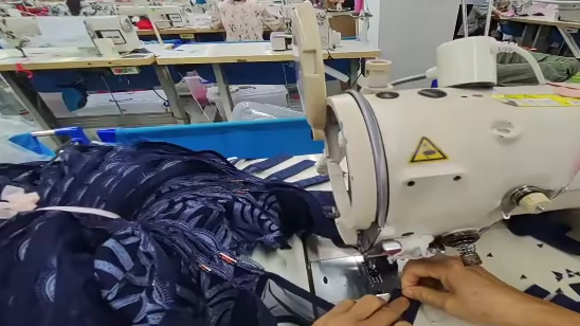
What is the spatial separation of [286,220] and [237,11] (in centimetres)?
300.6

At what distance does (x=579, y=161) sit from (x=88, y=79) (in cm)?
224.6

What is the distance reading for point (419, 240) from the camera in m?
0.218

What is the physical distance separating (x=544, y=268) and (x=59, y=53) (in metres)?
2.466

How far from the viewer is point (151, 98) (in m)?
2.533

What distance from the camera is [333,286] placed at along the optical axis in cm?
32.6

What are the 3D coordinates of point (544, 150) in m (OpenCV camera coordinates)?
(0.141, -0.010, 0.168)

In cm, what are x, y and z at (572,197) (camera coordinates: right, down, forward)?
(19.4, 3.1, 20.0)

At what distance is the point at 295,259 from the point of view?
0.369m

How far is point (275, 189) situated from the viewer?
39.7 centimetres

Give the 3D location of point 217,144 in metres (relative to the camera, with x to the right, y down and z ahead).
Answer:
(-0.160, -0.053, 0.823)

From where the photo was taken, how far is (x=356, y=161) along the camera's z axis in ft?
0.562

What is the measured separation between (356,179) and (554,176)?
4.51 inches

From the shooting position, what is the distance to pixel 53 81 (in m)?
1.997

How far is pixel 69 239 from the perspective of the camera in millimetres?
330

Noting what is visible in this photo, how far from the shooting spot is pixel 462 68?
0.740 ft
